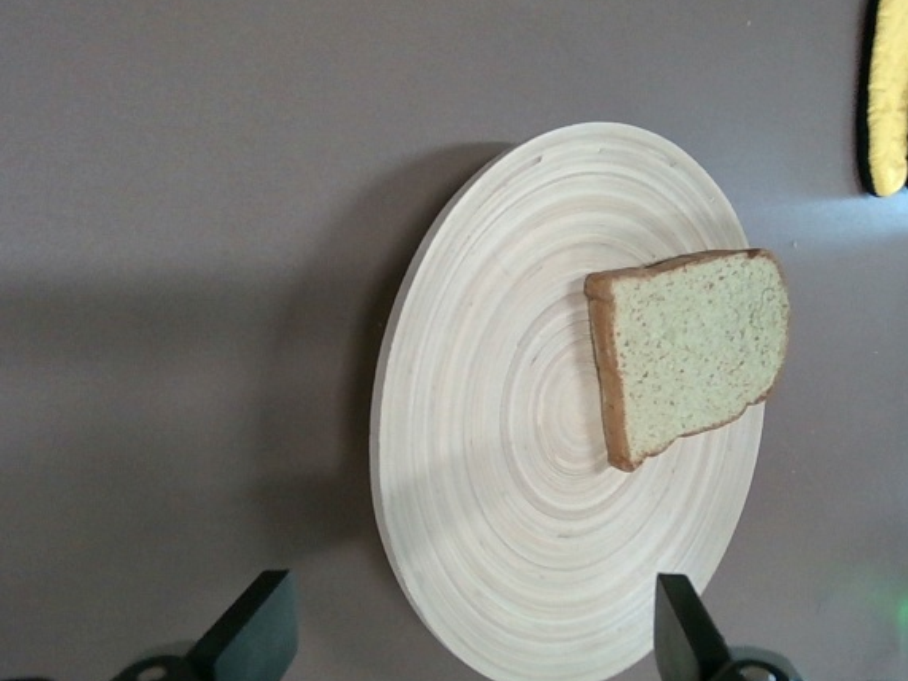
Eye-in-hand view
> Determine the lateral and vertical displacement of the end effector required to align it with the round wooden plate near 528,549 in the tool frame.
right: 0.018 m, then down: 0.044 m
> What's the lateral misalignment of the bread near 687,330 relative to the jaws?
right: 0.113 m
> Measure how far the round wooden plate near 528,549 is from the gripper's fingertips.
0.169 m
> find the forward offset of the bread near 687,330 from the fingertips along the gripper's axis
0.209 m
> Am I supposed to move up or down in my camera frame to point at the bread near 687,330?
up
